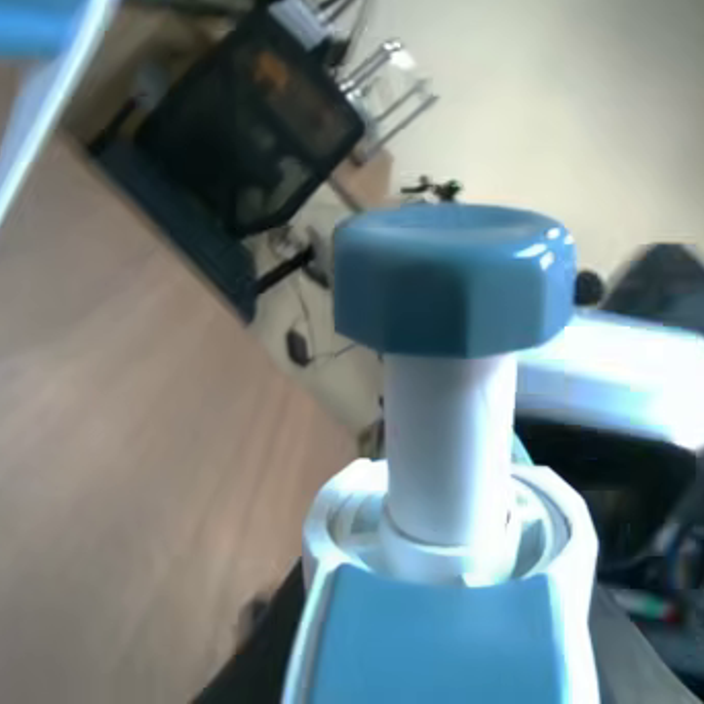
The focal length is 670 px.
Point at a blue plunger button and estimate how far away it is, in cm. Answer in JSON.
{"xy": [454, 274], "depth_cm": 6.3}
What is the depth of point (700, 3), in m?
2.988
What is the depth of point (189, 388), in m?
0.727
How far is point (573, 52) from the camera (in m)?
3.022
